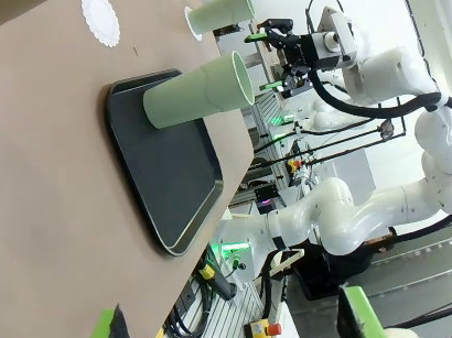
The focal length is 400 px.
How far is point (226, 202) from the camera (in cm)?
88.0
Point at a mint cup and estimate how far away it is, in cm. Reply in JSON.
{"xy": [218, 86], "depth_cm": 54.5}
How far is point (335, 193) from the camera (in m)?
1.03
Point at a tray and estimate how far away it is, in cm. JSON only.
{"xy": [170, 163], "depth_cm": 63.9}
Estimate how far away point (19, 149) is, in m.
0.33
